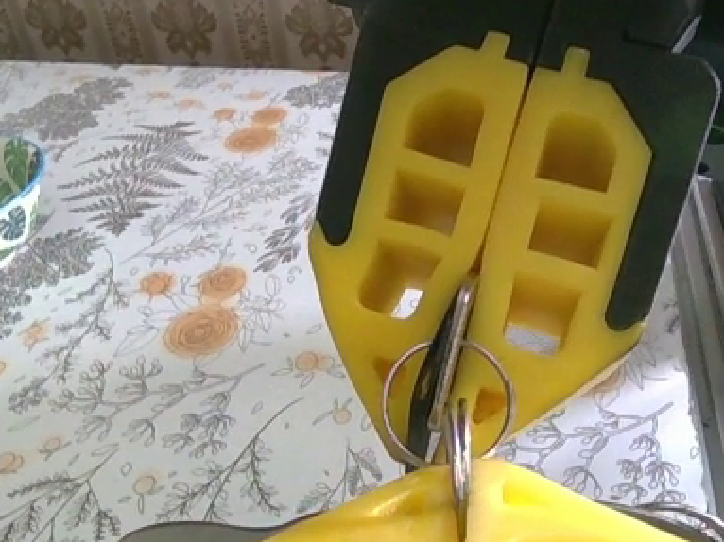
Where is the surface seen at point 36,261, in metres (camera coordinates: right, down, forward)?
(-0.198, -0.007, 0.477)

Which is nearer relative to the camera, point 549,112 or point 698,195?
point 549,112

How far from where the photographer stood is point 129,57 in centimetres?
78.9

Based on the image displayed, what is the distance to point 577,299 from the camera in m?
0.102

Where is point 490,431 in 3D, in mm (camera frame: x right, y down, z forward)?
(19, 23, 108)

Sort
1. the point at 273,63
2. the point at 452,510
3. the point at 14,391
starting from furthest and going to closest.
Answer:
1. the point at 273,63
2. the point at 14,391
3. the point at 452,510

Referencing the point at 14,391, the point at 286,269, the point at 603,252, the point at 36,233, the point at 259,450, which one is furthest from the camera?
the point at 36,233

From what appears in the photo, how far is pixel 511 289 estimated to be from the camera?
10.4 centimetres

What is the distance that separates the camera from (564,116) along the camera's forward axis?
10.1 centimetres

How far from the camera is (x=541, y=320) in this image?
10.8 centimetres

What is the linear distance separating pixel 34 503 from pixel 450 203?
29.3cm

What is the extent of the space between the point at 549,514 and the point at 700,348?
326mm

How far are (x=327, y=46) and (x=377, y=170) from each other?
64.5cm

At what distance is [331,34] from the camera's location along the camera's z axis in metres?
0.710

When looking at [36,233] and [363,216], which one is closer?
[363,216]

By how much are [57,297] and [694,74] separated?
0.415 metres

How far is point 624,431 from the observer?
1.074 ft

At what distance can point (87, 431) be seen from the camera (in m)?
0.364

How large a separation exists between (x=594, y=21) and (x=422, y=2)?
0.083ft

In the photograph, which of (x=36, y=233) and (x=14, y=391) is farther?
(x=36, y=233)

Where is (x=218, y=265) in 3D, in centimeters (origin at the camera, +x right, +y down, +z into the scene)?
(-8.5, -0.4, 45.6)

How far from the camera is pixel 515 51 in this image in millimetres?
104

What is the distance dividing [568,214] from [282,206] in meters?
0.409
